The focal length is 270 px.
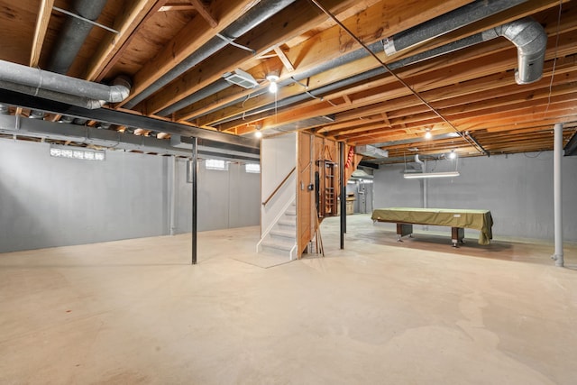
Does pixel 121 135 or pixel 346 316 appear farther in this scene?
pixel 121 135

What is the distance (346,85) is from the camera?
10.4ft

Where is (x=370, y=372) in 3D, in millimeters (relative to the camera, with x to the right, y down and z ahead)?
(542, 1198, 1787)

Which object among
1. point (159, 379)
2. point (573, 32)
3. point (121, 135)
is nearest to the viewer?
point (159, 379)

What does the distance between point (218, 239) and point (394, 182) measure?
23.0ft

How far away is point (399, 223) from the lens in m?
6.77

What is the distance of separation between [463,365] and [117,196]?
7.68 m

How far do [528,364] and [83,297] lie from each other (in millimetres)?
4183

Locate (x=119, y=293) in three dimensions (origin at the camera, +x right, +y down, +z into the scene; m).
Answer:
(-2.01, 1.20, 3.19)

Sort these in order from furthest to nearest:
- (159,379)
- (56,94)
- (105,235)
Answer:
(105,235) → (56,94) → (159,379)

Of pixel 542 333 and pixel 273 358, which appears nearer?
pixel 273 358

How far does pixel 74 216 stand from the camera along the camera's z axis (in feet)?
20.7

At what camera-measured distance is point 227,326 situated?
2400 millimetres

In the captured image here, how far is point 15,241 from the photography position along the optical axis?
18.4 ft

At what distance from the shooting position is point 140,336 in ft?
7.32

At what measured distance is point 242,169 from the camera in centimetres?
991

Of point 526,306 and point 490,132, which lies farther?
point 490,132

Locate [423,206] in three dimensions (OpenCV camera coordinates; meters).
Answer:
(4.82, 0.52, 9.62)

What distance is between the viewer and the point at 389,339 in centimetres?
219

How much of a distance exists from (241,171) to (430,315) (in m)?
8.10

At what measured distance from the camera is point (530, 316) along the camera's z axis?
259cm

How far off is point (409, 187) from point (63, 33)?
10208 mm

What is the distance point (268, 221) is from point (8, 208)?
17.5 ft
